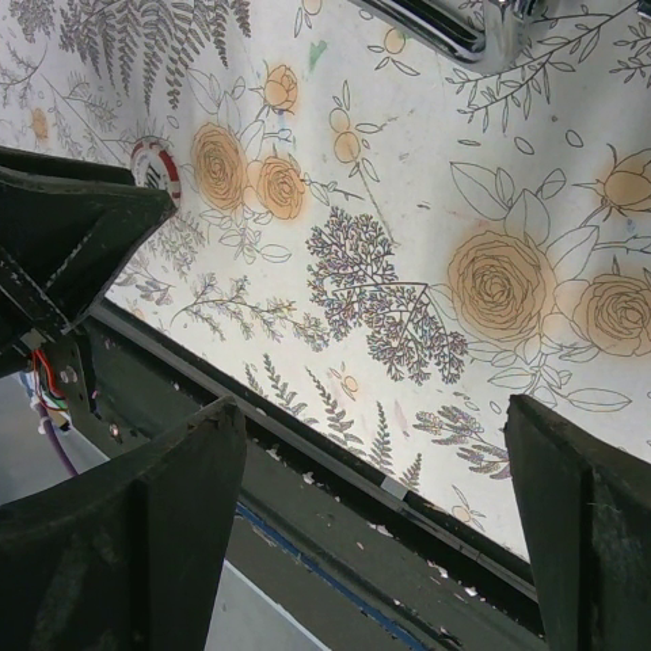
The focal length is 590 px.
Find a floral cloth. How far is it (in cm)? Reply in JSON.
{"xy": [615, 238], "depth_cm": 17.0}
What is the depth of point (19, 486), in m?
0.706
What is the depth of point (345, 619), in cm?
33.1
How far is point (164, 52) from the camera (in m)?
0.266
